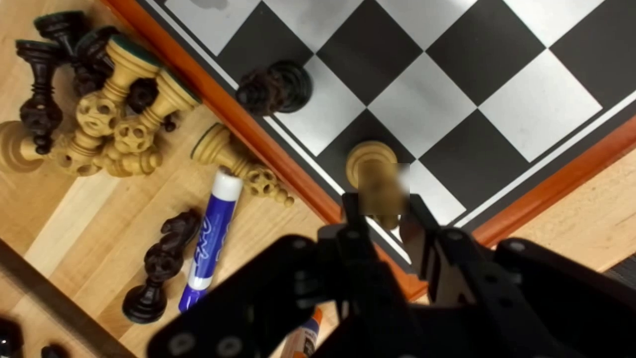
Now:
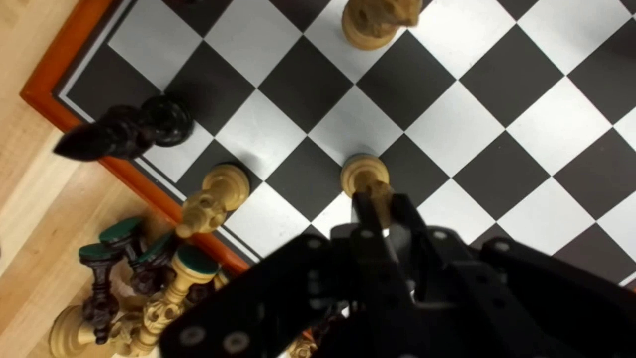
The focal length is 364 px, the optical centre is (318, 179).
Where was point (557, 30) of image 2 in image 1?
out of view
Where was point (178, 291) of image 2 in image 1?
[116, 86]
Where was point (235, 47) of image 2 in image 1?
out of view
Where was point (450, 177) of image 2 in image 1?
out of view
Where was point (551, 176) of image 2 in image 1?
out of view
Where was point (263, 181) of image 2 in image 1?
out of view
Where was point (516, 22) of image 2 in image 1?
out of view
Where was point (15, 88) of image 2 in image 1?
out of view
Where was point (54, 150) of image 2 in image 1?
out of view
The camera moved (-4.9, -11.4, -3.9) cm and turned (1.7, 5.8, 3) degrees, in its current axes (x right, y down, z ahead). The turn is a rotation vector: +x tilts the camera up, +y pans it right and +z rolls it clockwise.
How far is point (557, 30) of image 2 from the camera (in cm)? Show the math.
Match in image 1: out of view, so can't triangulate
Depth ≈ 18.8 cm
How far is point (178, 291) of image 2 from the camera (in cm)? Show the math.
Match in image 1: (116, 86)
Lens distortion: small
With the camera's turn undone = (116, 86) rotated by (-1.7, -5.8, -3) degrees = (62, 104)
Shift in y = 104 − 291 = -187 px
Pixels from centre = 104 − 179 = -75 px
Depth = (focal length × move down − pixels from centre × move ahead) / shift = (364 × (-11.4) − (-75) × (-3.9)) / (-187) = (-4149.6 − 292.5) / (-187) = -4442.1 / (-187) = 23.8 cm
